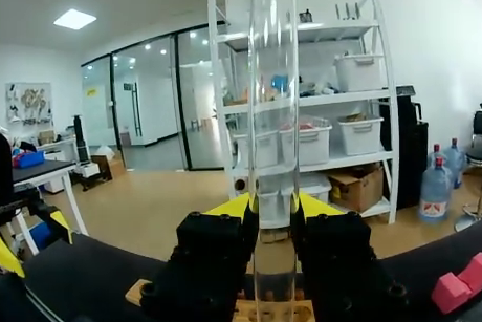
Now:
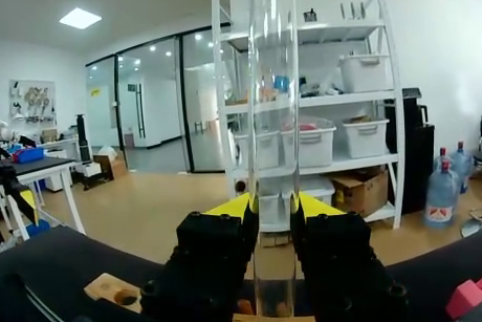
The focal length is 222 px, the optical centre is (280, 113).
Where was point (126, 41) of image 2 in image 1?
[121, 40]
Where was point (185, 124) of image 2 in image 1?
[182, 122]
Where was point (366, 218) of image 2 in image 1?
[362, 214]
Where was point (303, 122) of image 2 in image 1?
[301, 121]
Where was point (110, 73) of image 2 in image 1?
[106, 73]
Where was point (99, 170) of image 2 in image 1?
[97, 170]
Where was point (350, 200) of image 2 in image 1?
[346, 196]
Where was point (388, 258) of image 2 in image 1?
[383, 252]
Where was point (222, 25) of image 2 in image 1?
[218, 25]
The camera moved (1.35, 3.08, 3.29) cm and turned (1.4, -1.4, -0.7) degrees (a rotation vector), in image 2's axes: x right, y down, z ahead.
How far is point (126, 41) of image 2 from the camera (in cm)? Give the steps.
Match in image 1: (121, 40)
Lens distortion: too large to triangulate
Depth ≈ 332.5 cm
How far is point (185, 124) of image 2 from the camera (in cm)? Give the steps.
Match in image 1: (182, 122)
Lens distortion: too large to triangulate
Depth ≈ 327.5 cm
